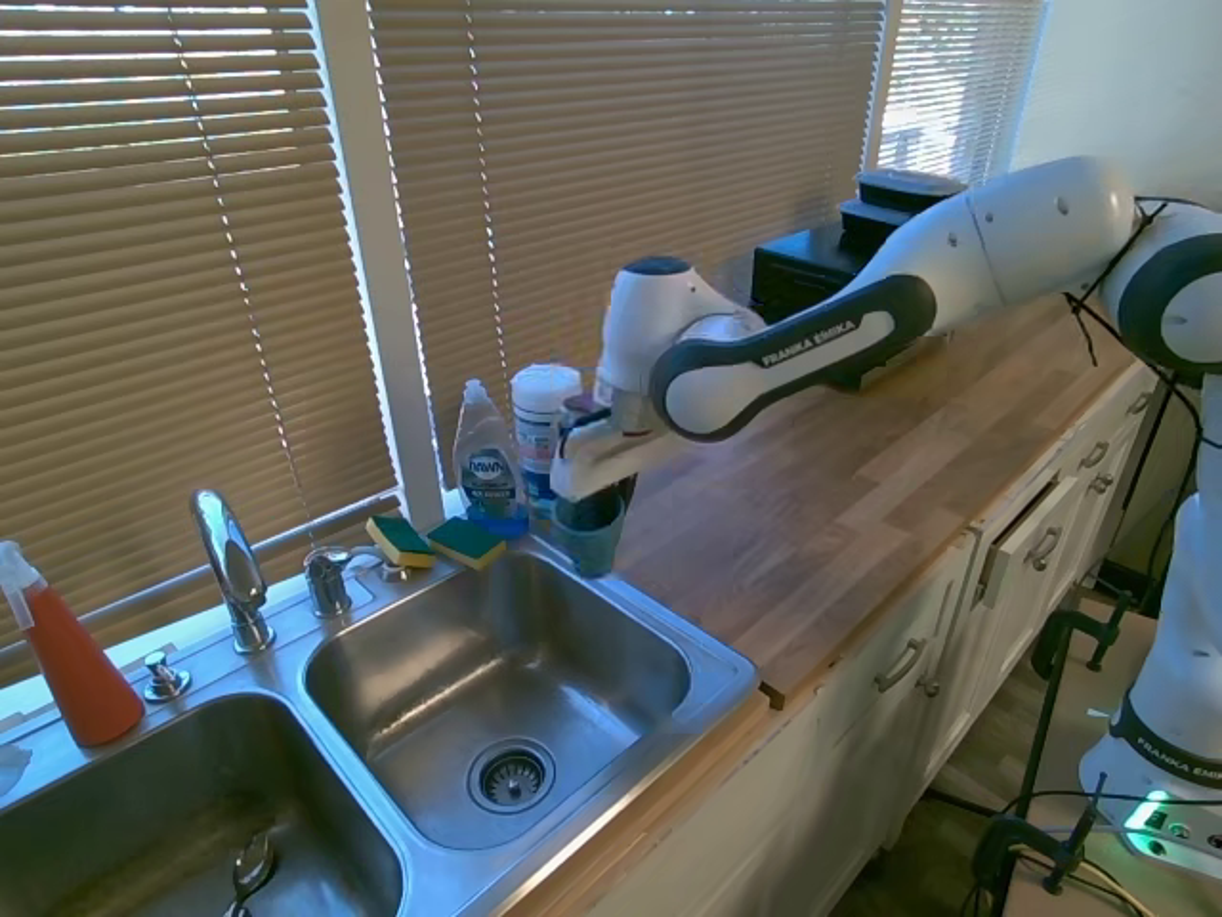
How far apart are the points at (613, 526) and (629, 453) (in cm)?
11.5
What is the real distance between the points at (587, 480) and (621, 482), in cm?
7.9
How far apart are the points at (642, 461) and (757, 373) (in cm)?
26.0
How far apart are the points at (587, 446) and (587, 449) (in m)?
0.005
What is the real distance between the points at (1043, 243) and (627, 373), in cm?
39.4
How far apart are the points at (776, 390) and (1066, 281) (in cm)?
26.1
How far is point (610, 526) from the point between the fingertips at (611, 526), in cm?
1.2
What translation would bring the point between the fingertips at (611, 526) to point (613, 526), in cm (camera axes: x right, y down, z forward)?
0.2, -0.2, -1.7
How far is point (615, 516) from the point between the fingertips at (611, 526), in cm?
2.9
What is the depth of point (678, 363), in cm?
70.6
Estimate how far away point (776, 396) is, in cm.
69.7
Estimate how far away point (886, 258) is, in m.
0.660
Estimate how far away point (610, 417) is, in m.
0.848
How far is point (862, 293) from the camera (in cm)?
64.8
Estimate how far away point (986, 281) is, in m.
0.643
